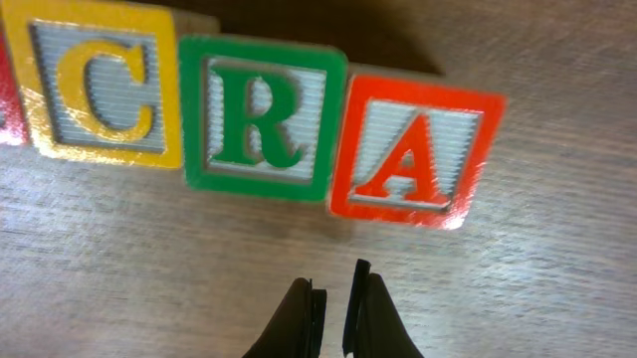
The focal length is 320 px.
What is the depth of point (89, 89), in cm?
6.0
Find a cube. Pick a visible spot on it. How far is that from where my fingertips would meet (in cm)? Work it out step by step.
Where the fingertips would meet: pixel (314, 296), depth ~ 9.5 cm
Cube: pixel (262, 88), depth ~ 6.0 cm
Ahead = object depth - fingertip depth = 6.0 - 9.5 = -3.5 cm
Right of the fingertips ~ -1.0 cm
Down from the fingertips ~ -5.2 cm
Distance = sqrt(ahead**2 + right**2 + down**2) = sqrt((-3.5)**2 + (-1.0)**2 + (-5.2)**2) = 6.3 cm
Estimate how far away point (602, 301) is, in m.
0.120
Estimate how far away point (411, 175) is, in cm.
6.7
